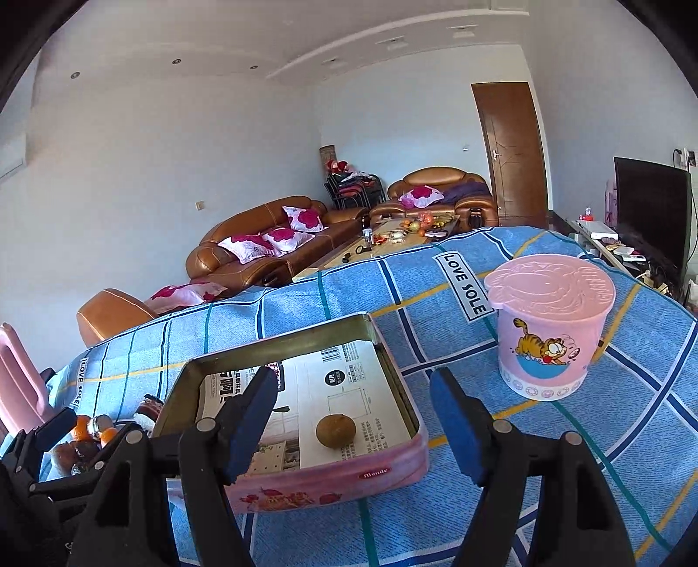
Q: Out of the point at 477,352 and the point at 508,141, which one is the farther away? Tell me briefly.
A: The point at 508,141 is further away.
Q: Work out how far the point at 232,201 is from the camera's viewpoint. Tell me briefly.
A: The depth is 8.8 feet.
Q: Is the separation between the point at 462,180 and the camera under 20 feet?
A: Yes.
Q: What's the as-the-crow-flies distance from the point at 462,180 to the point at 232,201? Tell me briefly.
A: Close to 9.4 feet.
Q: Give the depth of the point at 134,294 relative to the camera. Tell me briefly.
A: About 5.8 feet from the camera.
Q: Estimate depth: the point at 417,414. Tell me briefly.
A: It's about 0.4 feet away.
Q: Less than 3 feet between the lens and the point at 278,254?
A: No.
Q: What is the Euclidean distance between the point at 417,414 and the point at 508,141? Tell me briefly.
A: Estimated: 14.0 feet.
